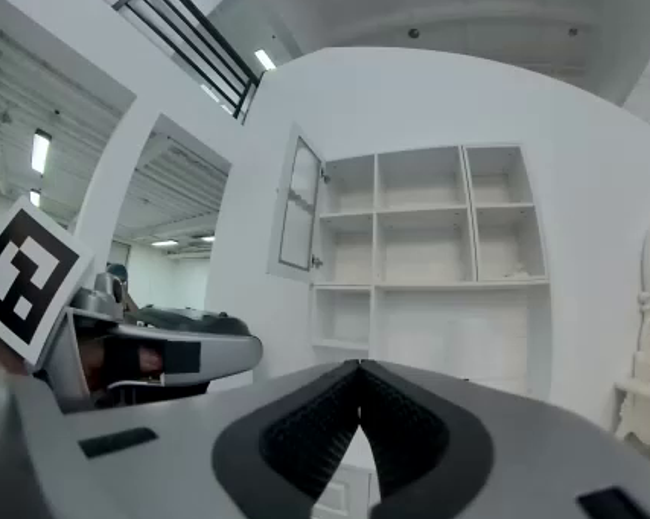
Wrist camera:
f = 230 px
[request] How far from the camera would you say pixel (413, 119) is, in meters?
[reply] 1.313 m
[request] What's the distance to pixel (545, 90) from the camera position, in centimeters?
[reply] 92.8 cm
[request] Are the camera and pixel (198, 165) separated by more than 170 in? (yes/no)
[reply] No
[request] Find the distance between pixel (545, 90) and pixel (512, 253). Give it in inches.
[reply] 51.6 in
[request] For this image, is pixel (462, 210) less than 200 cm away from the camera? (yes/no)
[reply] Yes
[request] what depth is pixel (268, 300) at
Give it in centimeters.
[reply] 147.7 cm
